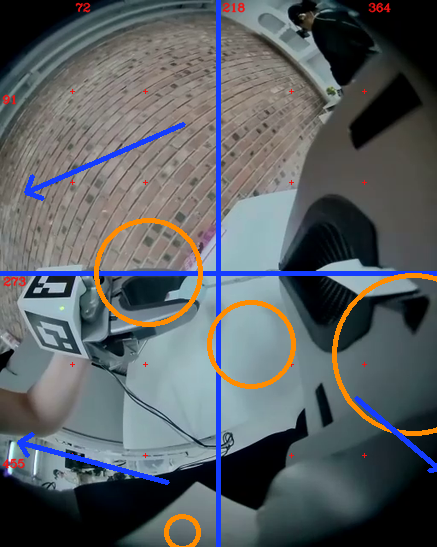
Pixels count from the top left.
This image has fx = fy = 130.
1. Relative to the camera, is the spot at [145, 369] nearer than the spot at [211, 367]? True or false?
False
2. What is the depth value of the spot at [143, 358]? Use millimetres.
503
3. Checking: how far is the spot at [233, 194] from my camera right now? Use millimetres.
616
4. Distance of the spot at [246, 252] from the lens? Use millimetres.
330
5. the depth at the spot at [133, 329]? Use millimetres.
107
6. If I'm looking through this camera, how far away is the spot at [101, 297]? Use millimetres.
119
